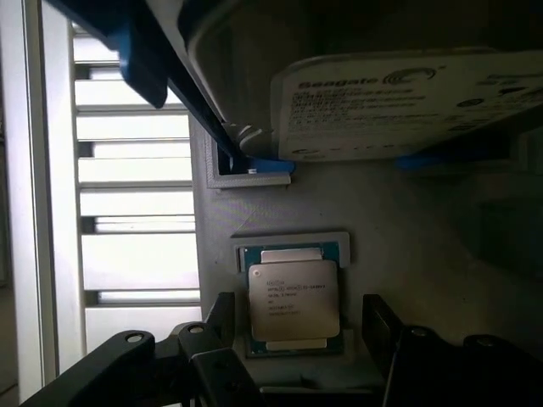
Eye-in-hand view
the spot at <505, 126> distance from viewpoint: 4.0 in
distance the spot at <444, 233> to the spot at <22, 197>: 8.6 in
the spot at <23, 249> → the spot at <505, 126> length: 8.7 in
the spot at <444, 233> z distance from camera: 6.6 in
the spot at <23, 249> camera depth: 6.9 in
